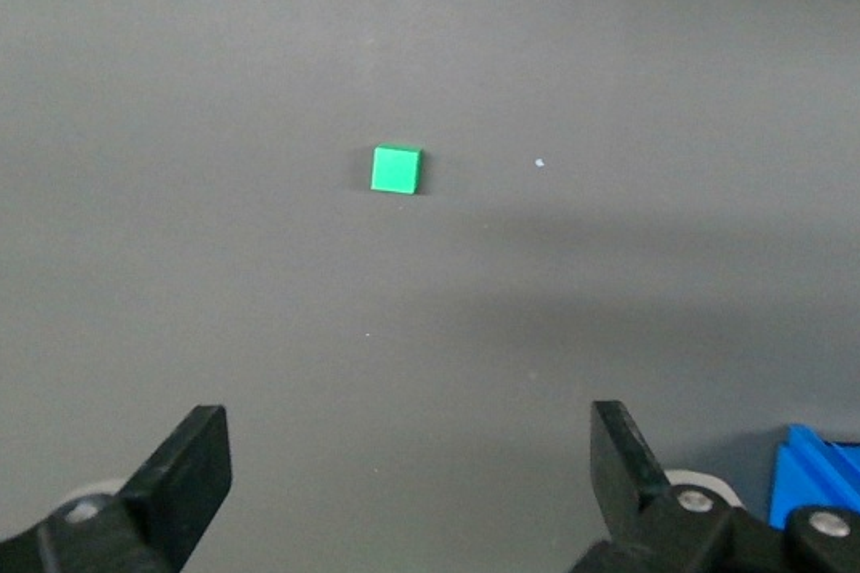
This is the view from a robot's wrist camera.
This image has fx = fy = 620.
(1) Approach-axis distance from fingertips to the green cube at (398,162), please.
(A) 17.8 centimetres
(B) 25.4 centimetres
(C) 12.5 centimetres
(D) 36.3 centimetres
Solution: (D)
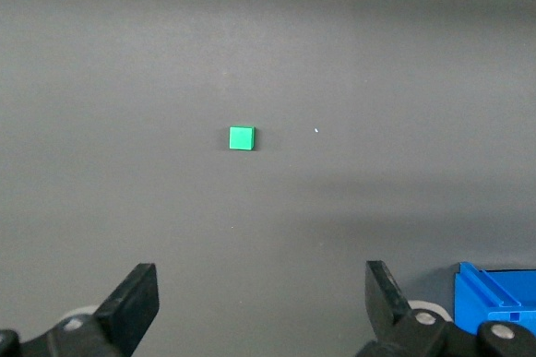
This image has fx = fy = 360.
(2) Approach-axis distance from fingertips to the green cube at (240,135), please.
(A) 41.8 centimetres
(B) 79.8 centimetres
(C) 21.9 centimetres
(D) 11.5 centimetres
Solution: (A)
